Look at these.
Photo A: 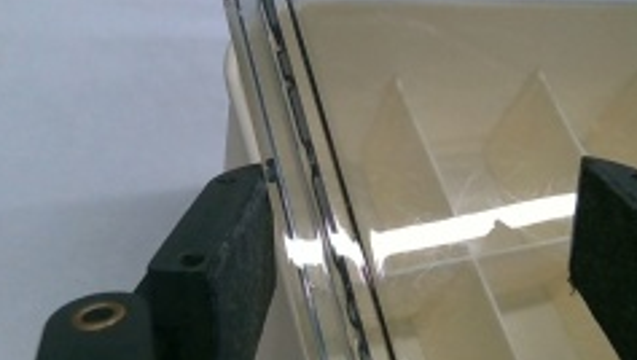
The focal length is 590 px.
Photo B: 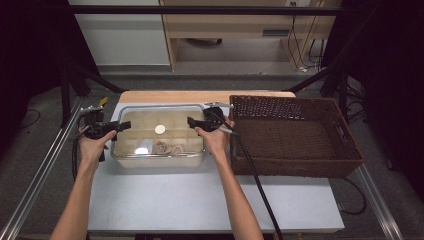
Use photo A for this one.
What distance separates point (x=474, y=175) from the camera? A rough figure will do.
0.23 metres
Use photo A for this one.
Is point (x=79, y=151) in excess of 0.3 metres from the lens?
no
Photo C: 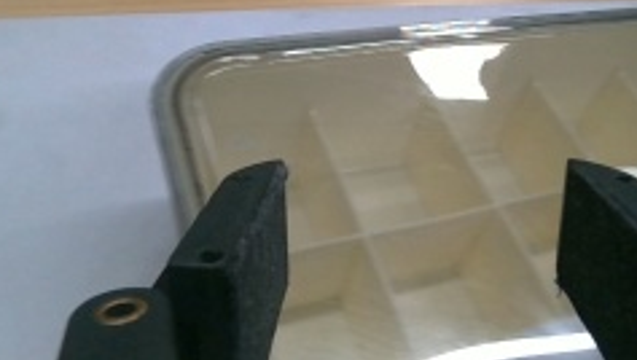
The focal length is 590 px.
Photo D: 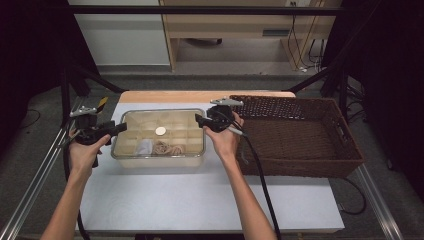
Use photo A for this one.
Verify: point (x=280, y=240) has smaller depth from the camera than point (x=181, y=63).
yes
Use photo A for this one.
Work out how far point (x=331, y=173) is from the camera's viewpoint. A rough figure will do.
0.10 metres
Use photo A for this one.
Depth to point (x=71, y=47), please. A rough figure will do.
0.22 metres
